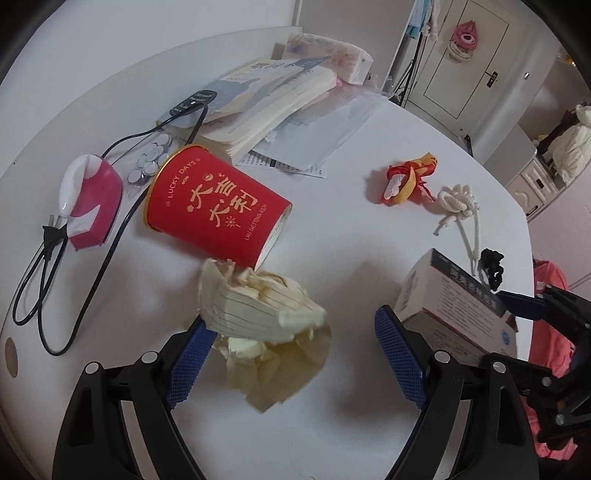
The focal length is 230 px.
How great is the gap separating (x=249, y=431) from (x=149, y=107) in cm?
32.8

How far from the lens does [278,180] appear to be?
201 mm

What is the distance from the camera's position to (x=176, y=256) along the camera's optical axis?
15.8 cm

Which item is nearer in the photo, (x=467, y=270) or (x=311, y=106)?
(x=467, y=270)

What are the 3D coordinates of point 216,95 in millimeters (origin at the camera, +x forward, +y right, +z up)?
(212, -93, 190)

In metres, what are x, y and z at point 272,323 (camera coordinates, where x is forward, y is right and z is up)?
(0.090, -0.009, -0.029)

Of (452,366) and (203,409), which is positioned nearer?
(452,366)

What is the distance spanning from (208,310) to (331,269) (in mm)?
103

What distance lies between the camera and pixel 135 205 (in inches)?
6.23

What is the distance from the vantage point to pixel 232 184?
124 millimetres

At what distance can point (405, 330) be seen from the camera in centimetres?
8.8

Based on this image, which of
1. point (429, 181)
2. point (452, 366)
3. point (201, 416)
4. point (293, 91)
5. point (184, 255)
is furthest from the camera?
point (429, 181)

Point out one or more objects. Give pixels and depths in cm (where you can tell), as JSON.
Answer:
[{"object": "red paper cup", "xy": [218, 207], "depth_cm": 11.8}, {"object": "white table", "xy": [351, 414], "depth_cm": 12.5}, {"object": "box", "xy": [454, 307], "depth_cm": 10.4}, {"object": "black cable", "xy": [116, 253]}, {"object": "crumpled yellowish paper wad", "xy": [259, 314], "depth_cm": 8.7}, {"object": "tissue pack", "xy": [332, 55]}]

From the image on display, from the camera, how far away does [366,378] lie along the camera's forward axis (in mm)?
138

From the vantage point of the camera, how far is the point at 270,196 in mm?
131

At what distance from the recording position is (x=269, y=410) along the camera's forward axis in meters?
0.122

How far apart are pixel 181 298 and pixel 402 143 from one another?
1.053 ft

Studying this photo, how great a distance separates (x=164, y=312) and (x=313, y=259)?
0.118 metres
